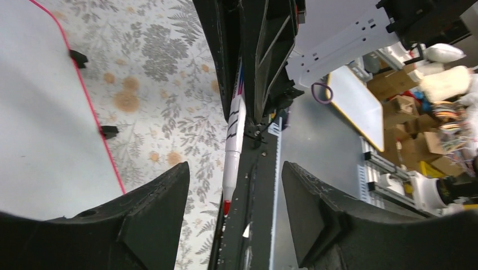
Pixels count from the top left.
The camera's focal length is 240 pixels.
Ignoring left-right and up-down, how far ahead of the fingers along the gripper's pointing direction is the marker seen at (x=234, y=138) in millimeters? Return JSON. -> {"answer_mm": 10}
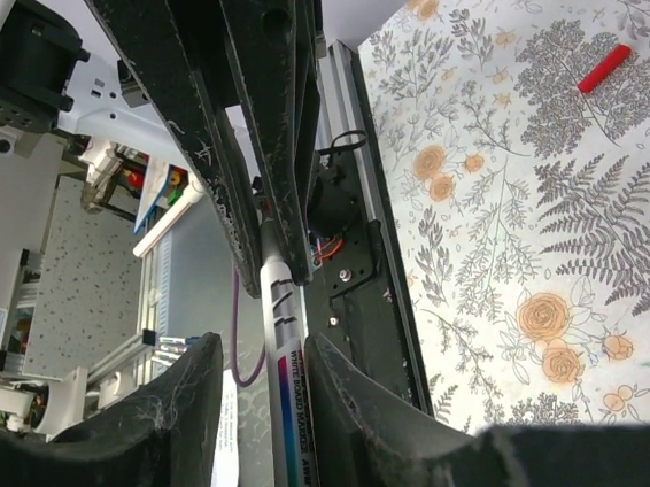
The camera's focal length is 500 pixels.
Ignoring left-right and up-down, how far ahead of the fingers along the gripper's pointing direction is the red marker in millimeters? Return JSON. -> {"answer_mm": 319}
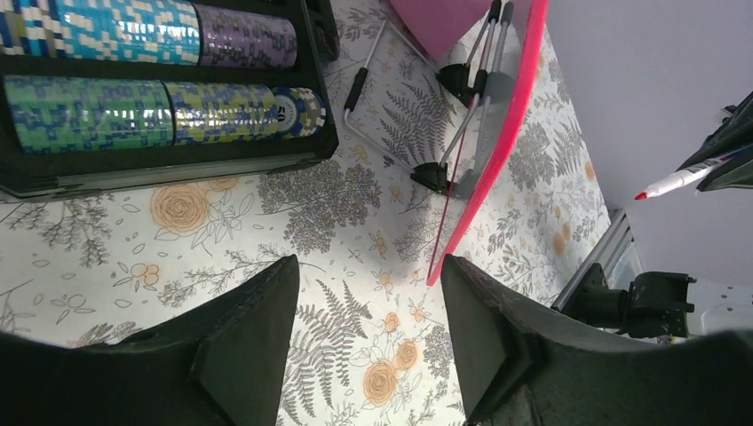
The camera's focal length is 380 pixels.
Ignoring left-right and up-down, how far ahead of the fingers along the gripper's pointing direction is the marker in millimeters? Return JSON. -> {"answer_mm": 95}
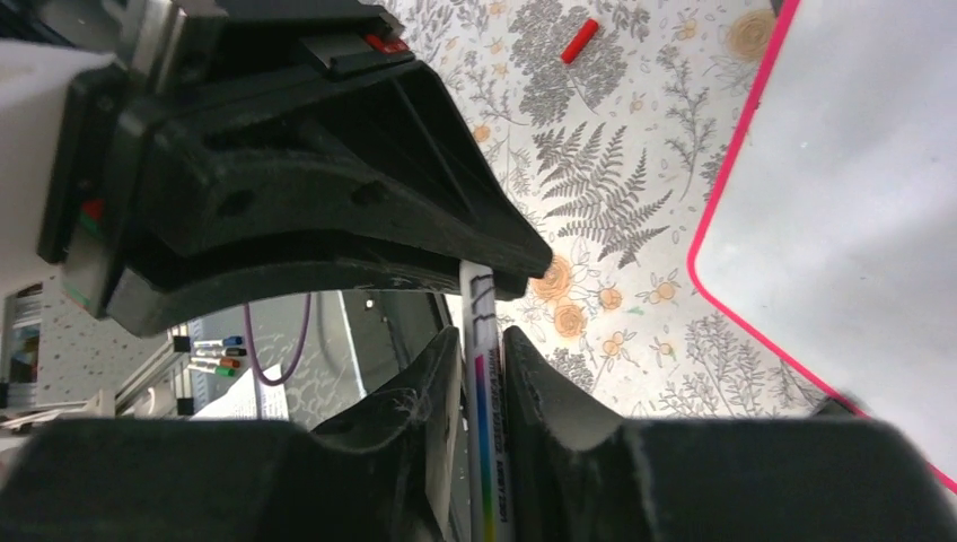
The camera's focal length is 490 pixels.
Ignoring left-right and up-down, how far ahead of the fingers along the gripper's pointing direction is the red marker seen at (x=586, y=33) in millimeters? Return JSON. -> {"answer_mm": 362}
